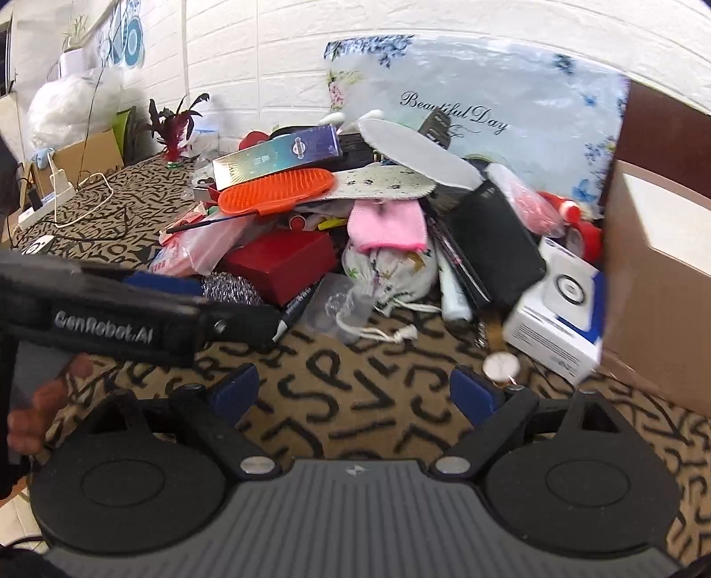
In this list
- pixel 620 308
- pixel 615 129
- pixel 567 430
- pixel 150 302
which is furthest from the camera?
pixel 615 129

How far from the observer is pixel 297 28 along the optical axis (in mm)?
482

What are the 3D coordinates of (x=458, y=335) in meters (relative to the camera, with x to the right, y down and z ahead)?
(0.077, 0.033, 0.244)

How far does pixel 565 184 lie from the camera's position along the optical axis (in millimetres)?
369

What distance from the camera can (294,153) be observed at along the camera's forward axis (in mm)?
321

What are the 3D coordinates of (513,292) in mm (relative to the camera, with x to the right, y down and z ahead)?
(112, 0, 219)

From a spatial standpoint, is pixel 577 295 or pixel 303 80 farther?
pixel 303 80

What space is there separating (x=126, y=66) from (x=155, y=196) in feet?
3.256

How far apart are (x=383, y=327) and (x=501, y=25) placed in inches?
17.48

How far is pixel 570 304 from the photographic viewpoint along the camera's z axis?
0.216 meters

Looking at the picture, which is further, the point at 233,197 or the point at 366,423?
the point at 233,197

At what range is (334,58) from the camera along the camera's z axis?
461 mm

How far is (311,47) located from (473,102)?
33.1cm

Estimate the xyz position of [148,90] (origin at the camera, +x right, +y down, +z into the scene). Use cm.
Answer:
(-75.0, -72.4, 84.6)

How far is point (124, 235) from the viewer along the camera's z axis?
398 millimetres

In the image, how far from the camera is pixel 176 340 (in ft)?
0.344

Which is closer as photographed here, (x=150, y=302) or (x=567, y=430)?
(x=567, y=430)

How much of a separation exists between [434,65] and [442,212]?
257 millimetres

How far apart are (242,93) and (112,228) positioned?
0.442 metres

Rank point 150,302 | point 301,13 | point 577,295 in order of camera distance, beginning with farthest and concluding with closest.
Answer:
point 301,13 → point 577,295 → point 150,302

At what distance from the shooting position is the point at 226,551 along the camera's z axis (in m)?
0.034

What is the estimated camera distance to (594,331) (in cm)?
20.1

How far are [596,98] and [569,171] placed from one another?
0.113 metres
